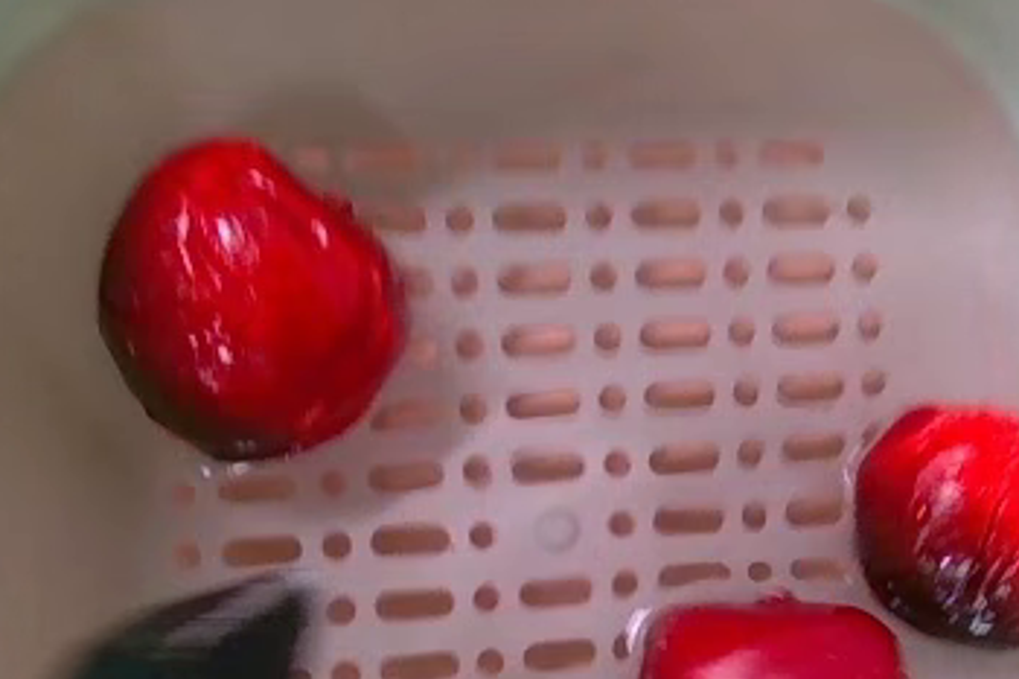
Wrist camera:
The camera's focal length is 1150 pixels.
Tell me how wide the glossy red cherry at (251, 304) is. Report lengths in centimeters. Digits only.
3.2
